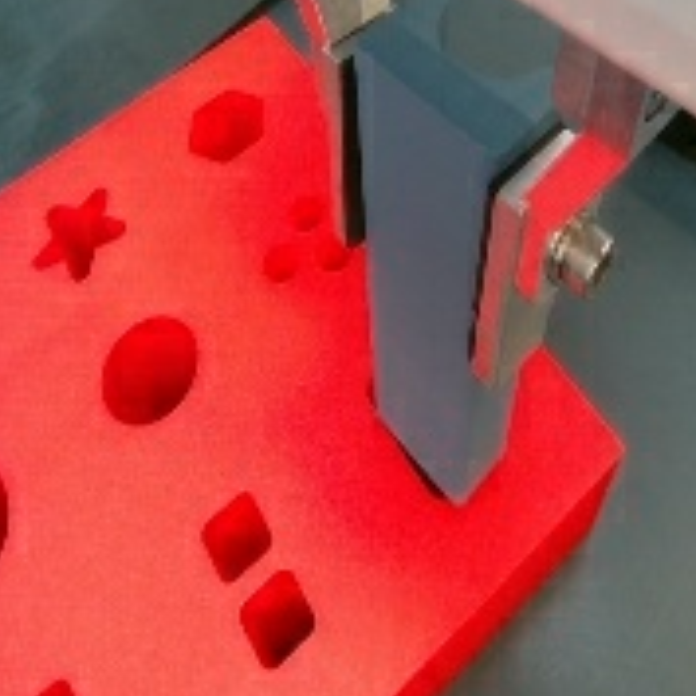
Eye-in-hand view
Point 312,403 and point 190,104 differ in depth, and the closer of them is point 312,403.
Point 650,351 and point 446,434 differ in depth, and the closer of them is point 446,434.
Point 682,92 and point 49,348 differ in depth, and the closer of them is point 682,92.
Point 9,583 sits 199 millimetres from the camera.
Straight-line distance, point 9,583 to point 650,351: 252 millimetres.
